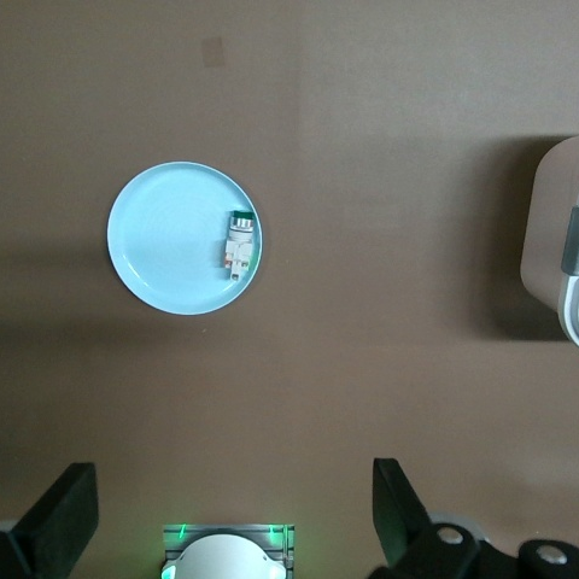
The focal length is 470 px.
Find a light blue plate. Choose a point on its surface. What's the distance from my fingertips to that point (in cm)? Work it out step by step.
Where the fingertips would meet: at (237, 471), depth ≈ 16.4 cm
Light blue plate: at (170, 216), depth ≈ 56.6 cm
Ahead = object depth - fingertip depth = 56.6 - 16.4 = 40.2 cm
Right of the fingertips ≈ -10.6 cm
Down from the fingertips ≈ -15.7 cm
Total distance = sqrt(ahead^2 + right^2 + down^2) = sqrt(40.2^2 + (-10.6)^2 + (-15.7)^2) = 44.4 cm
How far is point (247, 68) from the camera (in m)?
0.522
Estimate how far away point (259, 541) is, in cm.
70.5
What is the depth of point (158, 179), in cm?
55.2
